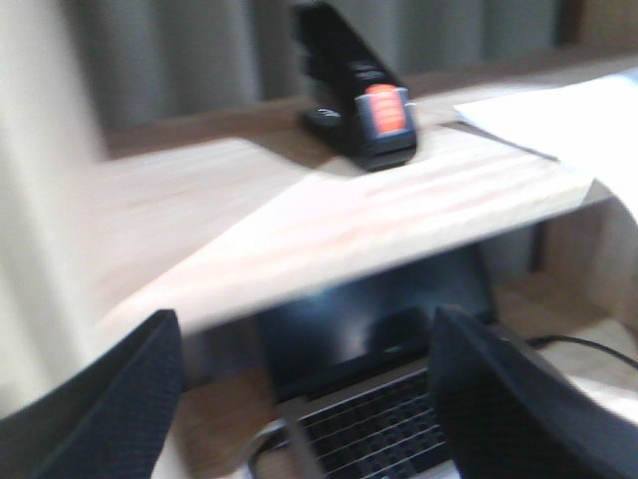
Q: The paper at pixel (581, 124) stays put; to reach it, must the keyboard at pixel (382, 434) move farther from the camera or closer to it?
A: closer
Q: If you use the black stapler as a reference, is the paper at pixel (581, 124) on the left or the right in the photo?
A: right
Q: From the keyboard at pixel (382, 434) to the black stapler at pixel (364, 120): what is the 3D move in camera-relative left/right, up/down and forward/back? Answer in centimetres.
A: left by 4.2 cm / up by 28.1 cm / back by 21.0 cm
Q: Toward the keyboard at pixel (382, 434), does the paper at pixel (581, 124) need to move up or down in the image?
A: down
